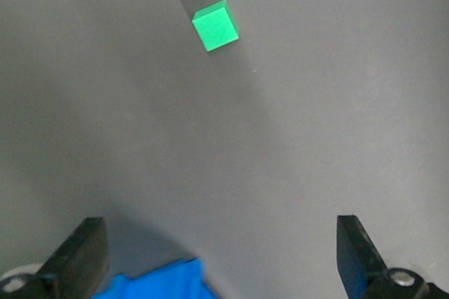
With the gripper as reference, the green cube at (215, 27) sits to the left.
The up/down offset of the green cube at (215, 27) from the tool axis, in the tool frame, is 4.2 in up.
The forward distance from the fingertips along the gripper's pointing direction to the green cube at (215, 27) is 9.5 in.
